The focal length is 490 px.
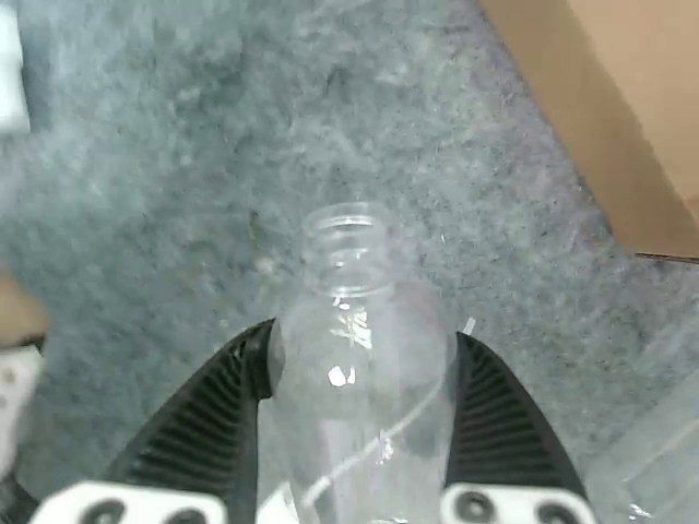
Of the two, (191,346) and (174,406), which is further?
(191,346)

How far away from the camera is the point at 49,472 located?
0.214m

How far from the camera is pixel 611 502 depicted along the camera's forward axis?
22.2 centimetres

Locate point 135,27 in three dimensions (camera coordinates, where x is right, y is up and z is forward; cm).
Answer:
(-8.9, 9.3, 19.6)

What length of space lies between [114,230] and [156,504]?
0.157 m

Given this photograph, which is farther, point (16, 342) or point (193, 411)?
point (16, 342)

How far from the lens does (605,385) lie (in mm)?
218

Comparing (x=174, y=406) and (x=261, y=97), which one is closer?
(x=174, y=406)

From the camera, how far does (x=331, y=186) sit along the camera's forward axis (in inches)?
8.08

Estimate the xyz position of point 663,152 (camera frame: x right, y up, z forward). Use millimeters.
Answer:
(127, 46, 207)

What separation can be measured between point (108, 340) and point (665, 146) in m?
0.248

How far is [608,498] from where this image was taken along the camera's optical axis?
0.729ft

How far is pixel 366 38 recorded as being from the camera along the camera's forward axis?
0.655ft

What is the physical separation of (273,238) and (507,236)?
0.099 metres

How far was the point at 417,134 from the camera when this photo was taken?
0.204 m

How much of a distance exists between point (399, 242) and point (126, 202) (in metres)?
0.114

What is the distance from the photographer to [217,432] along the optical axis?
0.094 m
